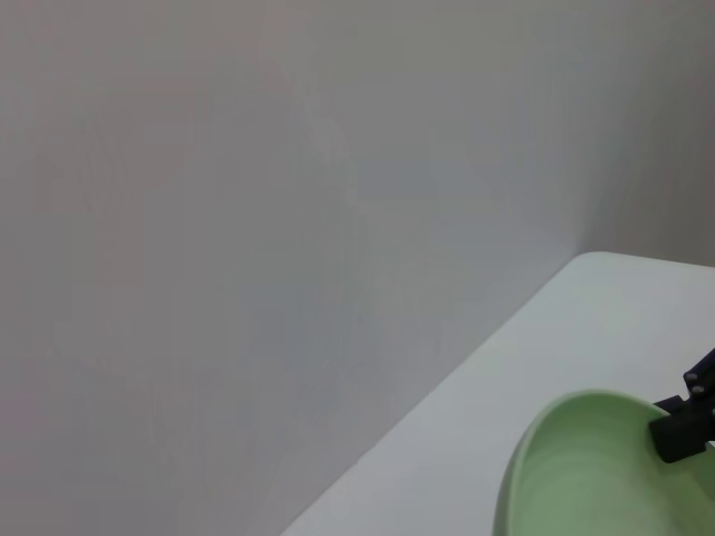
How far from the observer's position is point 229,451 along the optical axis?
56.0 cm

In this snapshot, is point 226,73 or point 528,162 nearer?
point 226,73

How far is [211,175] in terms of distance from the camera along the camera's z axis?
1.574 ft

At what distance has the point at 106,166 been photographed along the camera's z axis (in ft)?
1.390

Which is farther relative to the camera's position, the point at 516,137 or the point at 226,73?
the point at 516,137

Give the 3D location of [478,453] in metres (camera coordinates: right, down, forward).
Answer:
(0.124, 0.177, 0.659)

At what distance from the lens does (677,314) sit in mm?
784

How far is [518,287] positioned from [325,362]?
0.325 m

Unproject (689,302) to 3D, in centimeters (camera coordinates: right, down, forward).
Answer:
(39.5, 3.6, 80.0)

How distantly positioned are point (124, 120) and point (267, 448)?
0.307 m

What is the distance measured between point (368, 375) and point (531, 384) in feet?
0.616

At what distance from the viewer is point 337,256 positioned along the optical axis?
1.951 feet

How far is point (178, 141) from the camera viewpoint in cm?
45.4

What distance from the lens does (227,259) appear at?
1.671ft

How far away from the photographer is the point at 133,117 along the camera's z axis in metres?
0.428

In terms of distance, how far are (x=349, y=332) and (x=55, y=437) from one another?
270mm
